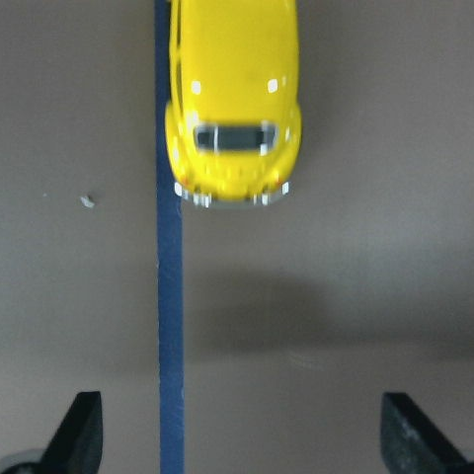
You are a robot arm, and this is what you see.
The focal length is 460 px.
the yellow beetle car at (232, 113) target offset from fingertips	0.4 centimeters to the left, 9.7 centimeters up, 1.4 centimeters back
